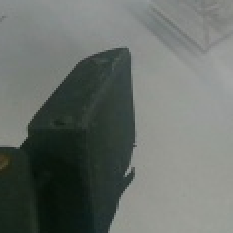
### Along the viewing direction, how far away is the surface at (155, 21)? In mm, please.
The surface at (155, 21) sits about 365 millimeters away.

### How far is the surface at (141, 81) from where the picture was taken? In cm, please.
It's about 32.7 centimeters away.

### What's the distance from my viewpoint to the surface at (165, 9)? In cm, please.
I'd say 37.0 centimeters.

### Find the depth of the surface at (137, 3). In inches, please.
Roughly 15.2 inches.

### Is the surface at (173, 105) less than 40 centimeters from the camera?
Yes.

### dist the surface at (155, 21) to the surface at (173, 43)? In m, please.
It comes to 0.033 meters.

